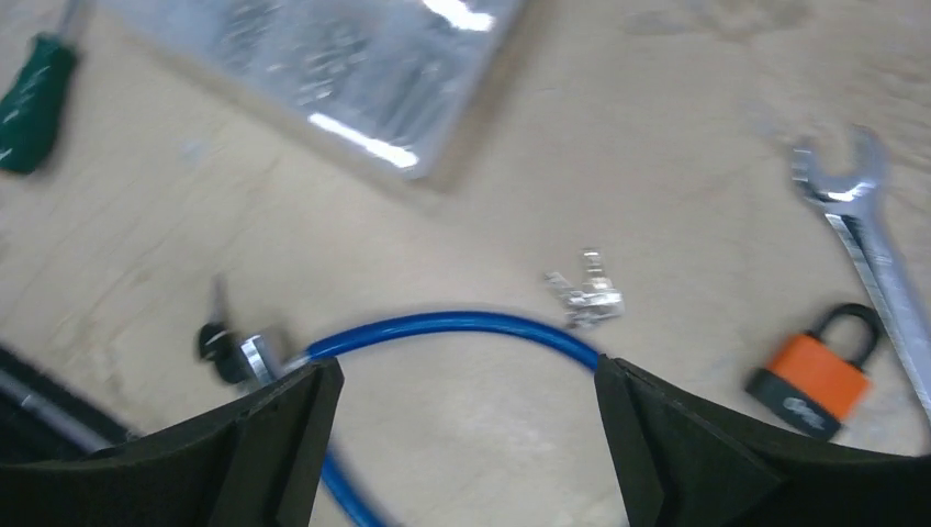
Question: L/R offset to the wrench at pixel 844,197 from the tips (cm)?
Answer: 19 centimetres right.

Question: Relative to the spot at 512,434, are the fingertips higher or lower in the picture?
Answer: Higher.

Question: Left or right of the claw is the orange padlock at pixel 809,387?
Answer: Right.

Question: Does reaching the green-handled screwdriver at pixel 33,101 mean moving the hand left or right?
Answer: Left.

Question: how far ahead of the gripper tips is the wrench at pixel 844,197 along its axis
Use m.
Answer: Around 0.11 metres.

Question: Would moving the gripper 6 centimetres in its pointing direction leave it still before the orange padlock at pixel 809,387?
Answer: No.

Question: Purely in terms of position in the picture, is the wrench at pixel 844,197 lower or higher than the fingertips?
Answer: Higher.

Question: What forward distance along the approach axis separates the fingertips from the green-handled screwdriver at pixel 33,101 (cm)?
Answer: Around 18 centimetres.

